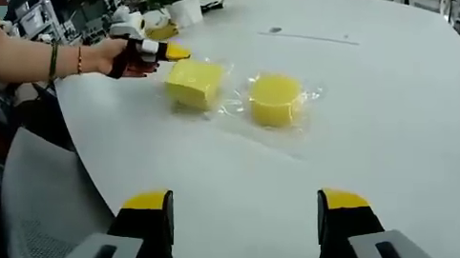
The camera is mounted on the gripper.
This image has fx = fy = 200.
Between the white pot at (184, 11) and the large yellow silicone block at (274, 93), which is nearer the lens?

the large yellow silicone block

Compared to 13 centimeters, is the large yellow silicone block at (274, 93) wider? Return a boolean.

false

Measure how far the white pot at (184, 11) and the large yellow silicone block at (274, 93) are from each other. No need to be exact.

approximately 67 centimeters

